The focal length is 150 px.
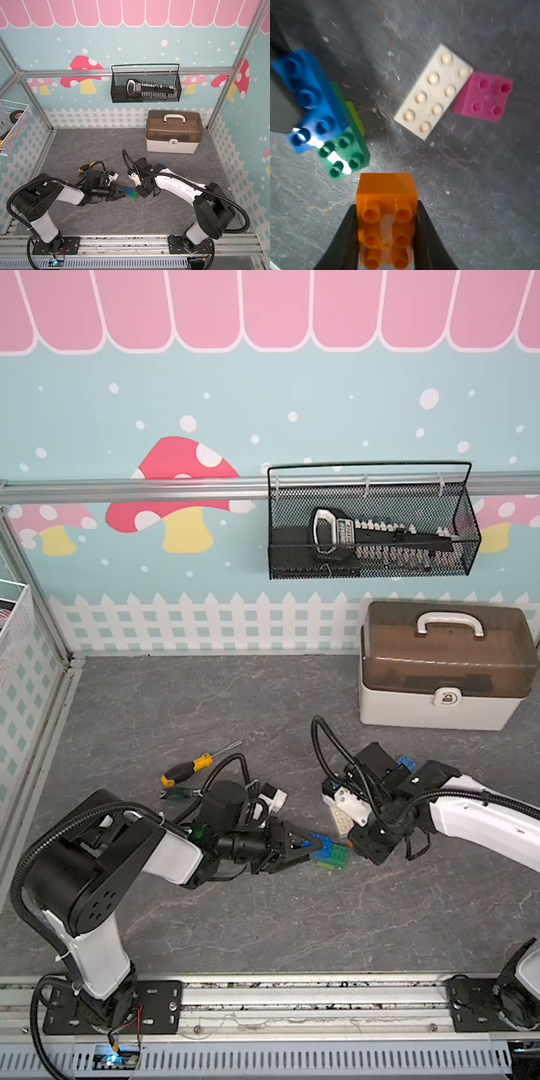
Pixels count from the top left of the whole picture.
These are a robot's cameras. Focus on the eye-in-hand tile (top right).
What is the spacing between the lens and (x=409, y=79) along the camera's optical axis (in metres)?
0.138

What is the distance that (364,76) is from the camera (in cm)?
13.2

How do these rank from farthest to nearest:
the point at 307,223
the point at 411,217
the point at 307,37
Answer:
the point at 307,223 > the point at 307,37 > the point at 411,217

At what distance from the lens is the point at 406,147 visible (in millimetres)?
152

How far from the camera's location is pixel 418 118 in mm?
129

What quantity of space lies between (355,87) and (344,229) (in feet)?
0.350

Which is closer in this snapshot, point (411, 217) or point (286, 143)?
point (411, 217)

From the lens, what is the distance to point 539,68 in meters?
0.150

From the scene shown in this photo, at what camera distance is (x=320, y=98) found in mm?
77

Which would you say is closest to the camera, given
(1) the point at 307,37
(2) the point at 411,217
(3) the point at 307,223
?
(2) the point at 411,217

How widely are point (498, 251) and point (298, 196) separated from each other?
0.228 m

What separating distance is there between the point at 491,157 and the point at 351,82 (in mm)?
151

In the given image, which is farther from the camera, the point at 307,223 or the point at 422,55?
the point at 307,223

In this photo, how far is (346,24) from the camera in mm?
121

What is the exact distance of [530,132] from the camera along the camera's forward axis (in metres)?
0.162

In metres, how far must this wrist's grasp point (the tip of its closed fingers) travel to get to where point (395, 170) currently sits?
0.062

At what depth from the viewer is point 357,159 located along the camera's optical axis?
102 millimetres

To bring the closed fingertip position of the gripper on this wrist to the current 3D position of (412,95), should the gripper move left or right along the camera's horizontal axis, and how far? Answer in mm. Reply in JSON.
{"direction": "right", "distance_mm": 19}

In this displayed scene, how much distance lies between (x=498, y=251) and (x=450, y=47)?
8.25 inches

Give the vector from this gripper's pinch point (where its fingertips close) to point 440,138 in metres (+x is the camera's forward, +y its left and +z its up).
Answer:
(0.059, -0.048, 0.045)

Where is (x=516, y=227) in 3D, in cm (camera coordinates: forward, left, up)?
(18.6, -11.7, -9.2)

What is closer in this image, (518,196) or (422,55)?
(422,55)

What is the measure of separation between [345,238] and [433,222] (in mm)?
135

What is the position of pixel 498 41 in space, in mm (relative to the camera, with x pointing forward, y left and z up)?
(140, -78, 75)

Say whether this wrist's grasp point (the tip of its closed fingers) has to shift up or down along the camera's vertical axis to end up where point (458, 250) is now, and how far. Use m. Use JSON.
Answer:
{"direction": "down", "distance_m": 0.073}

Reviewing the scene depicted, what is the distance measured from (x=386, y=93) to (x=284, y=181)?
13.8 cm

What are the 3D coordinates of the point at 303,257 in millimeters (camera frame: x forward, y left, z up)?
(169, 123, -137)
